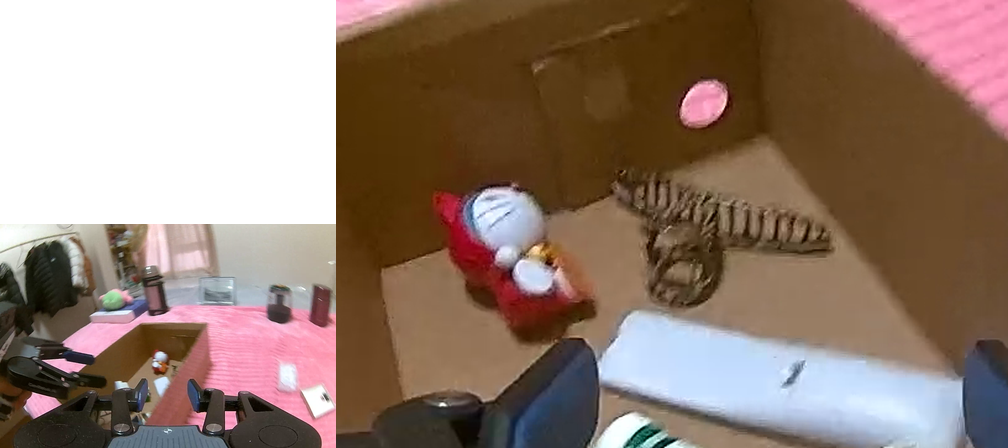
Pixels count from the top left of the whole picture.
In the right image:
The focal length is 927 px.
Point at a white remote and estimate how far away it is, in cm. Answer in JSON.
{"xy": [781, 394], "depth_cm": 33.1}
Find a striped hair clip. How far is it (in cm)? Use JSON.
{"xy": [714, 233], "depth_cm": 40.9}
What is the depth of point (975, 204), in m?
0.29
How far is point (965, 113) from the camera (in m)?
0.28
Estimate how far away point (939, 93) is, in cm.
29.0
